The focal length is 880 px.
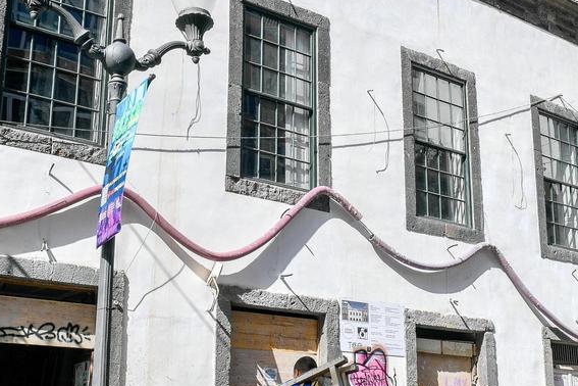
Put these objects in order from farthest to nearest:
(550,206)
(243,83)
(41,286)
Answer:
(550,206)
(243,83)
(41,286)

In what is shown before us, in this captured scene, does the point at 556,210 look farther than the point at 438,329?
Yes

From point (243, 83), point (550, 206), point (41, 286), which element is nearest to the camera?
point (41, 286)

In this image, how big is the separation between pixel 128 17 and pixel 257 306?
12.2ft

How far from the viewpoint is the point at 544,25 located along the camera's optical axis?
15.8 m

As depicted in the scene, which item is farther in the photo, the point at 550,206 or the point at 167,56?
the point at 550,206

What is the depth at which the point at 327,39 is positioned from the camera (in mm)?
12390

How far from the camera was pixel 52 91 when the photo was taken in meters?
9.90

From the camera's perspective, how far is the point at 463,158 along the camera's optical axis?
13.7 m

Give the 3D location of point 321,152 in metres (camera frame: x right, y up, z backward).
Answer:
(0.44, 0.53, -11.87)

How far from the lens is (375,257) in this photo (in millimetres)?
12079

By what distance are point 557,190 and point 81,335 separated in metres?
9.00

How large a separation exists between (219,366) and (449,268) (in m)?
4.17

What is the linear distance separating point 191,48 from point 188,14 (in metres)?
0.27

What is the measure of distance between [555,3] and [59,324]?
35.3 feet

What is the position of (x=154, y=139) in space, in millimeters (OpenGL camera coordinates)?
(-1560, 616, -10356)

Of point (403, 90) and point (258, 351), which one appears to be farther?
point (403, 90)

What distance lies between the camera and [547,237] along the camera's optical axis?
14571 mm

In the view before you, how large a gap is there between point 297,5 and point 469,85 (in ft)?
11.2

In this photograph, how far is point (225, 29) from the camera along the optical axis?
1136 cm

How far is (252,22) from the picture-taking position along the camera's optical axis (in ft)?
38.6

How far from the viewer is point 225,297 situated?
10410mm

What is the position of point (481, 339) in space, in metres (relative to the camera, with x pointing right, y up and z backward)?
(2.87, -2.18, -13.02)
